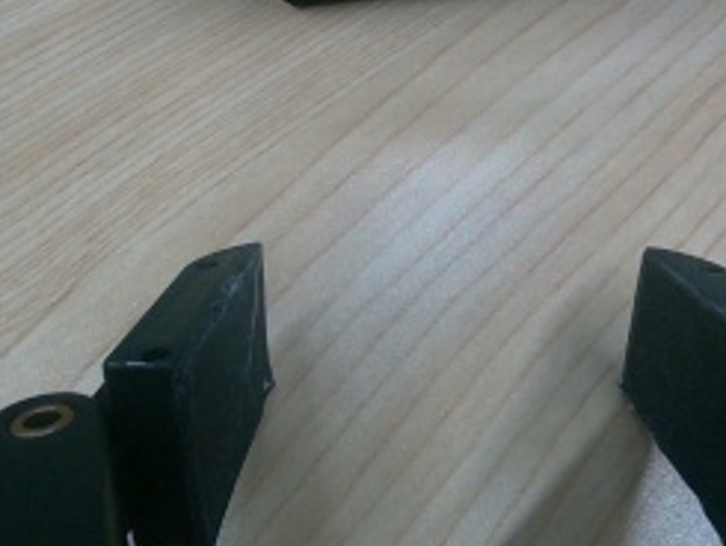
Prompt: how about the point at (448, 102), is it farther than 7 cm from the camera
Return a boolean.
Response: true

